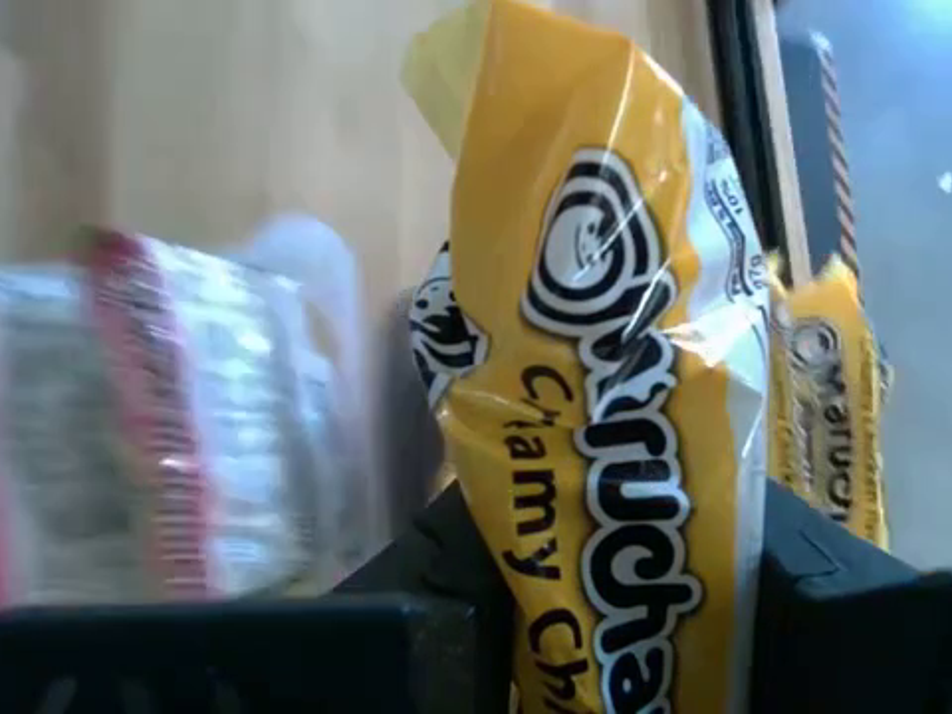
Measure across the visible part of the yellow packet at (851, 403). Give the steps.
Actual size ≈ 2.9 cm
Endpoints: (803, 412), (883, 398)
Size in pixels = √((883 − 803)² + (412 − 398)²) = 81 px
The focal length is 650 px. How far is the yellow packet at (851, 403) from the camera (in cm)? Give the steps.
Depth = focal length × actual size / size in pixels = 650 × 2.9 / 81 = 23.3 cm
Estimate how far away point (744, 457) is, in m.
0.06
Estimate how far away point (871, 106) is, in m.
1.49
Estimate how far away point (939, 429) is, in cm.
133.5
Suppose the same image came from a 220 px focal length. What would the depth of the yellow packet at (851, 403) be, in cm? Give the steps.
Depth = focal length × actual size / size in pixels = 220 × 2.9 / 81 = 7.9 cm
